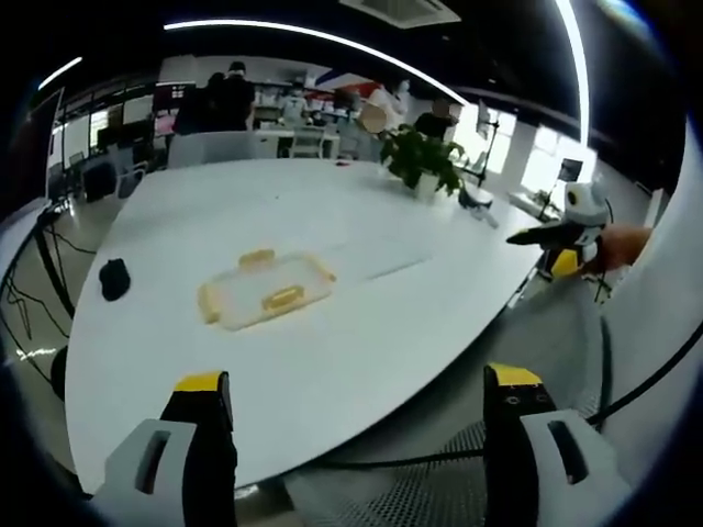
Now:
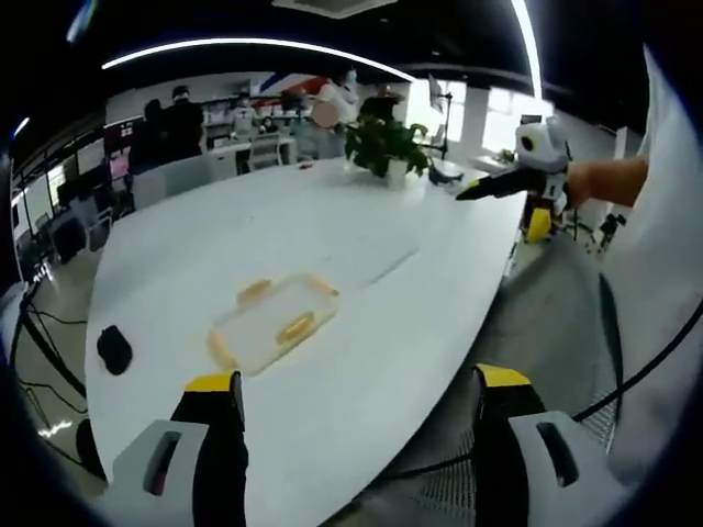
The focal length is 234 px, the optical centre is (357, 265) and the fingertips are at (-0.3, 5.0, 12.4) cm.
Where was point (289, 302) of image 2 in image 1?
[286, 276]
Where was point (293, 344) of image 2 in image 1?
[280, 312]
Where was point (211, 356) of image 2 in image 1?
[199, 304]
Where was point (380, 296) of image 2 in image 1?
[376, 292]
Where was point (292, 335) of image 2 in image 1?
[279, 303]
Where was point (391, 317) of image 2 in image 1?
[381, 313]
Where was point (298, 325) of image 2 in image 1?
[285, 295]
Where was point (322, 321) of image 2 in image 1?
[313, 299]
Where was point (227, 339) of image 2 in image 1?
[218, 293]
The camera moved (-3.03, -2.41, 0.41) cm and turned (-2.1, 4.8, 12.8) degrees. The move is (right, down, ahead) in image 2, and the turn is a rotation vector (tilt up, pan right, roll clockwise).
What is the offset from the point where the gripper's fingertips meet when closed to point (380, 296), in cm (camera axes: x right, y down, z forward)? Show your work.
In image 1: (376, 292)
Lens distortion: small
Without the rotation = (376, 292) rotated by (2.1, -4.8, -12.8) degrees = (361, 281)
Shift in x = 361 - 380 = -19 px
Pixels from centre = 361 - 357 = 4 px
Depth = (focal length * move right - pixels from centre * move ahead) / shift = (234 * (-3.03) - 4 * 0.41) / (-19) = (-709.02 - 1.64) / (-19) = -710.66 / (-19) = 37.4 cm
Right of the camera = (x - centre x) * depth / focal length = (380 - 357) * 37.4 / 234 = 3.7 cm
Down from the camera = (y - centre y) * depth / focal length = (296 - 265) * 37.4 / 234 = 5.0 cm
From the fingertips = (right, down, depth) - fingertips = (3.7, 5.0, 37.4) - (-0.3, 5.0, 12.4) = (4.0, 0.0, 25.0) cm
Would closing now pinch that exact spot? no
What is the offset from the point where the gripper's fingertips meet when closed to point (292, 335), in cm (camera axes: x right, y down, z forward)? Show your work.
In image 1: (279, 303)
Lens distortion: small
Without the rotation = (279, 303) rotated by (2.1, -4.8, -12.8) degrees = (267, 314)
Shift in x = 267 - 292 = -25 px
Pixels from centre = 267 - 357 = -90 px
Depth = (focal length * move right - pixels from centre * move ahead) / shift = (234 * (-3.03) - (-90) * 0.41) / (-25) = (-709.02 - (-36.9)) / (-25) = -672.12 / (-25) = 26.9 cm
Right of the camera ≈ -7.9 cm
Down from the camera ≈ 8.6 cm
From the fingertips = (right, down, depth) - fingertips = (-7.9, 8.6, 26.9) - (-0.3, 5.0, 12.4) = (-7.6, 3.6, 14.5) cm
Would closing now pinch that exact spot? no
